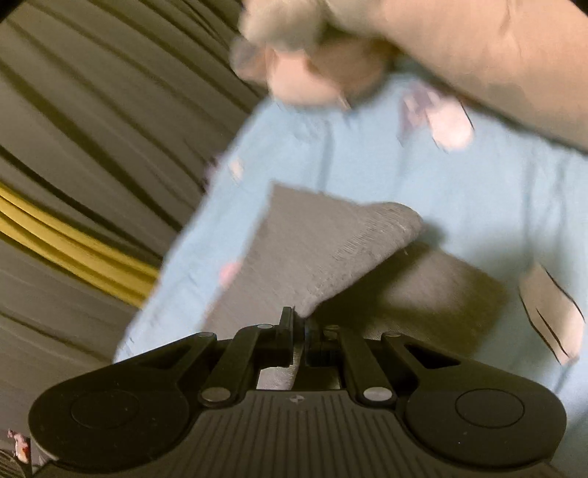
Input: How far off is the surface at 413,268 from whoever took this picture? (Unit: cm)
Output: 20.2cm.
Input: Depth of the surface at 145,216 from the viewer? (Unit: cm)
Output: 105.2cm.
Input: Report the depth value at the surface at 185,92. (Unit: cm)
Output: 96.2cm.
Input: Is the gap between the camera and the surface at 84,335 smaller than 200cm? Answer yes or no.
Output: Yes.
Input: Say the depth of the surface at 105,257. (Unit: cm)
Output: 93.5cm.
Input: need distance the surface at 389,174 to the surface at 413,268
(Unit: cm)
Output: 10.7cm.
